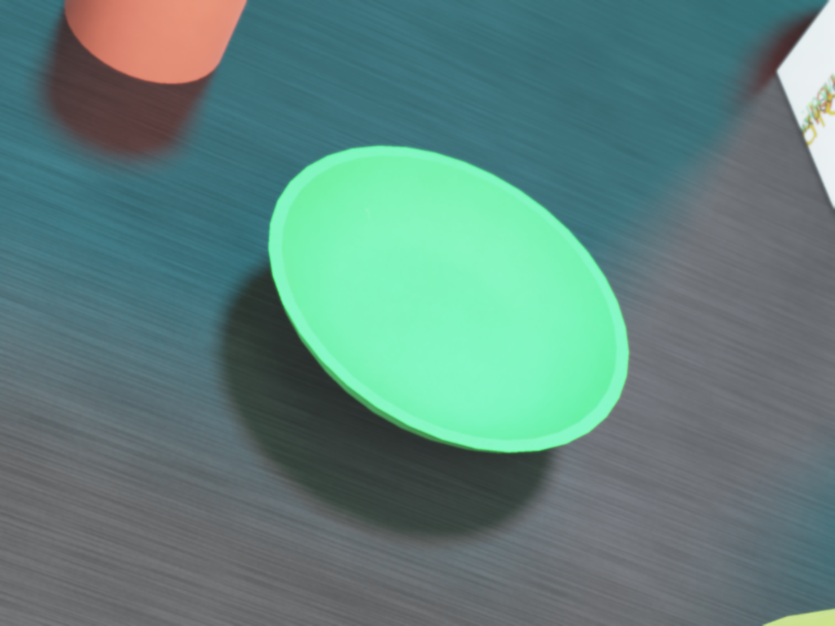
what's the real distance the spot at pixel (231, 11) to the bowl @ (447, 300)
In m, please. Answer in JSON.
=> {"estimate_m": 0.092}
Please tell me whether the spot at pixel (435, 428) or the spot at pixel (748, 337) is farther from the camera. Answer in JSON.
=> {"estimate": "spot at pixel (748, 337)"}
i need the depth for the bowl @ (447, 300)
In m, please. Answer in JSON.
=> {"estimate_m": 0.427}
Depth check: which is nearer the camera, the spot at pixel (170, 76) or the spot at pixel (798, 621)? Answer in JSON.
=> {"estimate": "spot at pixel (798, 621)"}
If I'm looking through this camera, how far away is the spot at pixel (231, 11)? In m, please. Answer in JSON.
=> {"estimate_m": 0.434}
